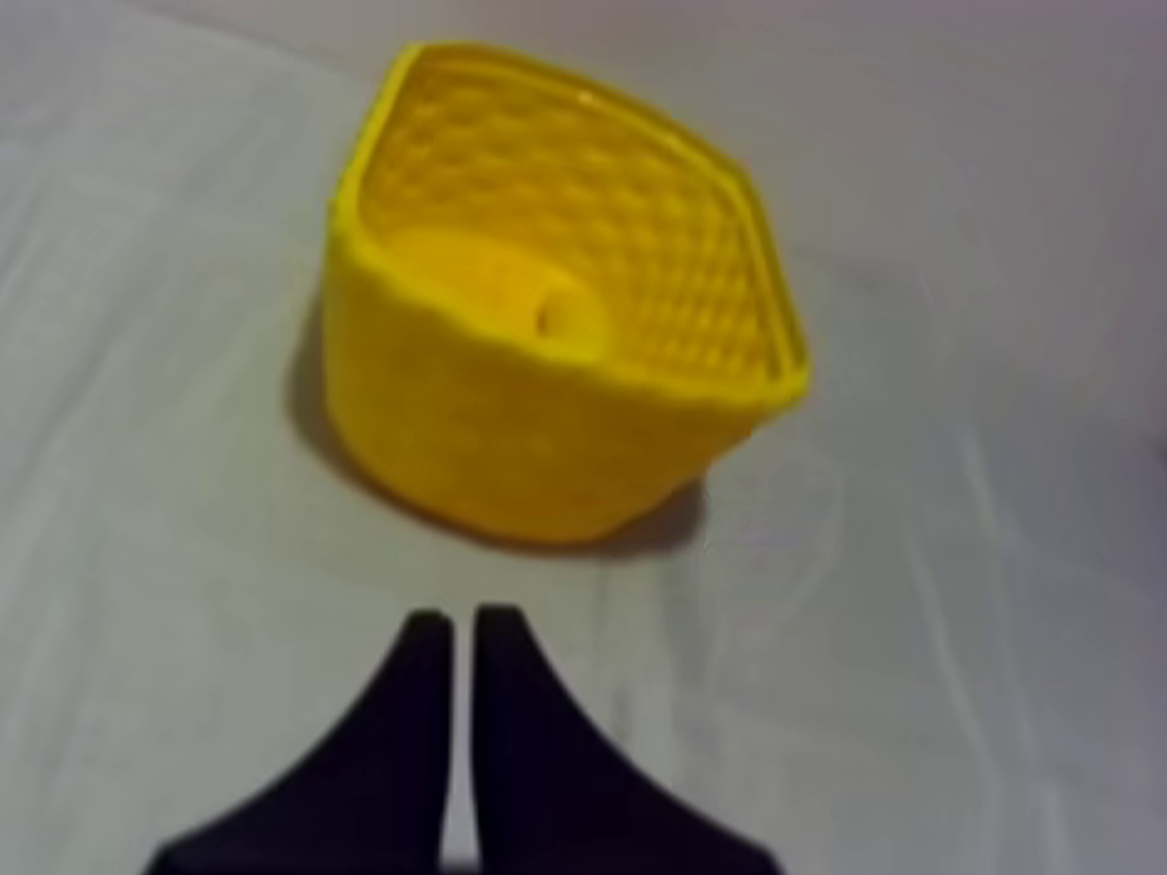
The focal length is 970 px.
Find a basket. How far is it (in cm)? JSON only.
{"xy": [548, 447], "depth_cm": 31.3}
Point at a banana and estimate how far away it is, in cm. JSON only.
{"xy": [496, 283], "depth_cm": 46.7}
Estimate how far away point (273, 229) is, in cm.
44.0
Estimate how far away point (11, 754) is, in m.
0.24
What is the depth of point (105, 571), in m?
0.30
